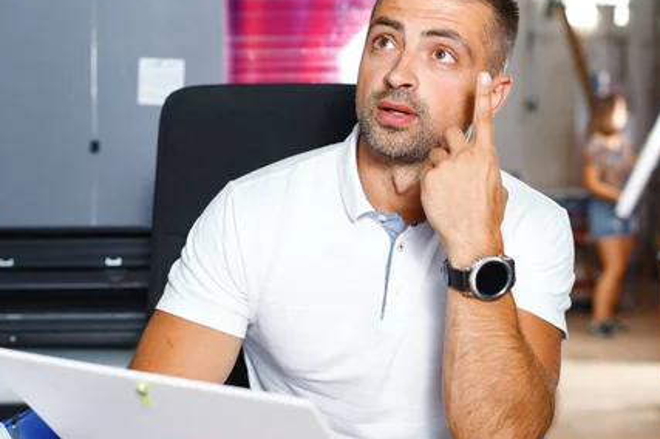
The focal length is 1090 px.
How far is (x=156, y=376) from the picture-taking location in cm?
81

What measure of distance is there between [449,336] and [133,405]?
55cm

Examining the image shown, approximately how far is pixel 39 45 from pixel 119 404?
1.83 meters

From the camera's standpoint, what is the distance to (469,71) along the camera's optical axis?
152 centimetres

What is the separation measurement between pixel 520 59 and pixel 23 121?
25.1ft

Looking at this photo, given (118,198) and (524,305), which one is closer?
(524,305)

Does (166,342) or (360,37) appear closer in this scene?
(166,342)

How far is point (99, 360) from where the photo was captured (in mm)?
2274

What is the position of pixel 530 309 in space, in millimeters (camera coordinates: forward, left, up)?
(1417, -264, -119)

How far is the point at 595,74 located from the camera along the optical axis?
29.4 ft

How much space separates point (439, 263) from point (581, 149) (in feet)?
28.1

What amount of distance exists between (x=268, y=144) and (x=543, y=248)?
455 millimetres

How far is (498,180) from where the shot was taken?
1391 millimetres

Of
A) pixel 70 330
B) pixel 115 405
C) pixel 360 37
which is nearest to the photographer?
pixel 115 405

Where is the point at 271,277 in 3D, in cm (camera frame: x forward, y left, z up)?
(145, 8, -8)

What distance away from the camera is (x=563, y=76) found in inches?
385

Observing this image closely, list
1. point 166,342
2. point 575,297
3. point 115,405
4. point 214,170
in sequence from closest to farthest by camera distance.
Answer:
point 115,405, point 166,342, point 214,170, point 575,297

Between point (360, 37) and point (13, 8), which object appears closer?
point (13, 8)

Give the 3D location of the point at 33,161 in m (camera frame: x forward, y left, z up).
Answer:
(2.54, 0.69, 0.13)

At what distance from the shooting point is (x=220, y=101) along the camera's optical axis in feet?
5.50

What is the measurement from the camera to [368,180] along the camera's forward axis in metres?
1.53

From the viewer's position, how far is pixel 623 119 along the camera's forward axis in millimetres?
7223

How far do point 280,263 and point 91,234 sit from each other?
103cm
